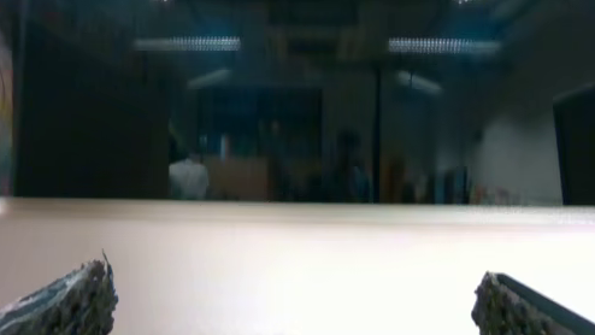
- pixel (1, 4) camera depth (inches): 28.4
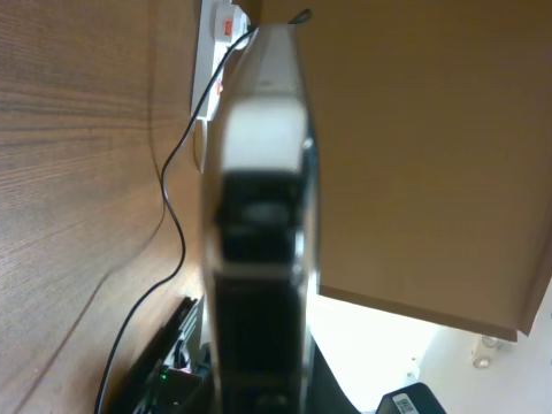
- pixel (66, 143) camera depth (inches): 10.7
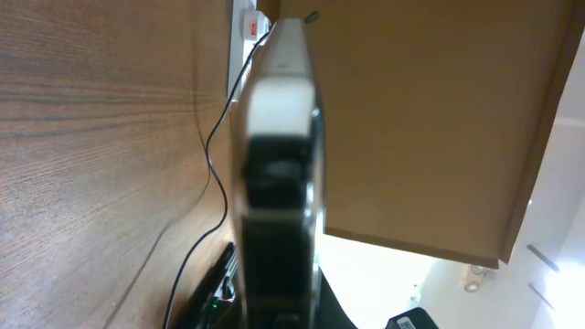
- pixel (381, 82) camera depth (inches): 30.2
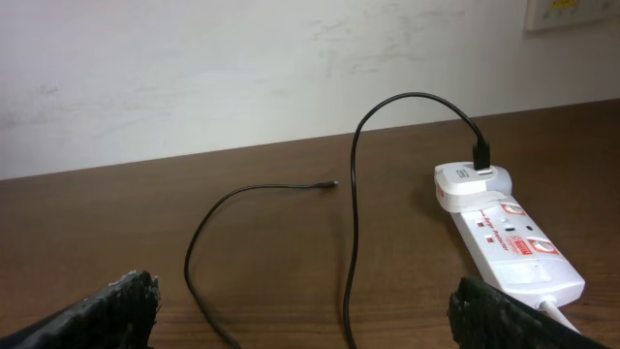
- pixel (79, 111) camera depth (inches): 24.5
